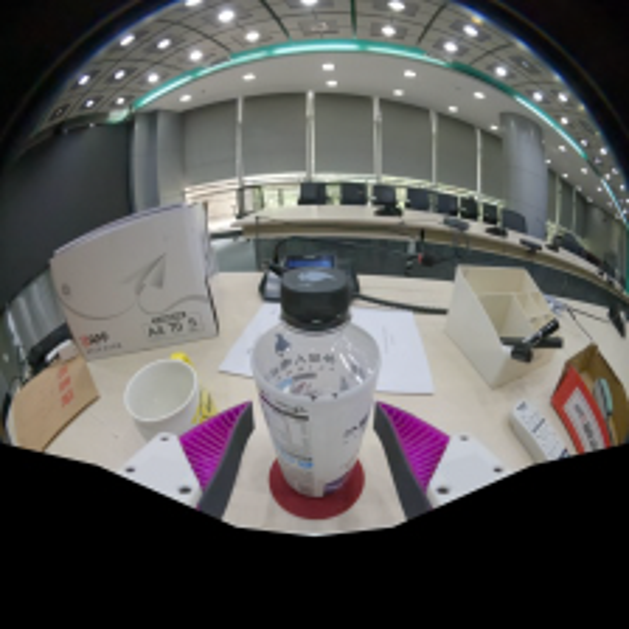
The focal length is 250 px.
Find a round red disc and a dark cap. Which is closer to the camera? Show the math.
Round red disc: at (307, 506), depth ~ 16.5 cm
Dark cap: at (315, 299), depth ~ 9.8 cm
Comparison: 9.8 < 16.5
Closer: dark cap
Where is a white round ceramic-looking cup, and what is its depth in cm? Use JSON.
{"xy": [161, 397], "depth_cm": 21.4}
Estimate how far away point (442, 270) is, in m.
1.668
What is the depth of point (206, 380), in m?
0.306
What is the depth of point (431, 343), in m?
0.369
